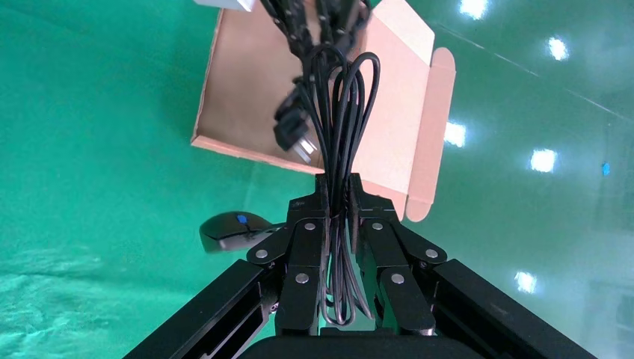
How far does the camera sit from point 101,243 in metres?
0.35

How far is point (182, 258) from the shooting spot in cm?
38.9

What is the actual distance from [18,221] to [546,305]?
0.92 metres

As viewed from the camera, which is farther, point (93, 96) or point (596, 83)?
point (596, 83)

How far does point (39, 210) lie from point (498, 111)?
723 millimetres

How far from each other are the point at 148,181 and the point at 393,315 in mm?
366

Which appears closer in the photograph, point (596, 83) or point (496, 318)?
point (496, 318)

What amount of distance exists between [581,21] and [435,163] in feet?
1.86

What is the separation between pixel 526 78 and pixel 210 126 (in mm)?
640

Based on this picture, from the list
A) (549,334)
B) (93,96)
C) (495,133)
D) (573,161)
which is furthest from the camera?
(573,161)

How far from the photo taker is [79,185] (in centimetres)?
34.4

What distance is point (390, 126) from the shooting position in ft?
1.72

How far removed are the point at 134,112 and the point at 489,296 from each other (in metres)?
0.39

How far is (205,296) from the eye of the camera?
84 millimetres

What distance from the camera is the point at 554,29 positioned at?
0.71 m

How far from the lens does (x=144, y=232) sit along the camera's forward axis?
14.63 inches

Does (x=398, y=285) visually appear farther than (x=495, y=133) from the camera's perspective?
No

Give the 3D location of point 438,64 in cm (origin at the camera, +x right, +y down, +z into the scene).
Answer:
(20.7, -20.5, 56.4)

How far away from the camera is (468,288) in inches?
3.43

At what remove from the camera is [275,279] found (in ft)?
0.34

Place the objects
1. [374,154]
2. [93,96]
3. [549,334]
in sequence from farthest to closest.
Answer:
[374,154] → [93,96] → [549,334]

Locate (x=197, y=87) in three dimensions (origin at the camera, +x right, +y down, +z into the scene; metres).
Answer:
(-0.148, -0.116, 0.395)

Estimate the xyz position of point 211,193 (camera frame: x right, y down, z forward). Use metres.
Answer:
(-0.134, 0.013, 0.404)
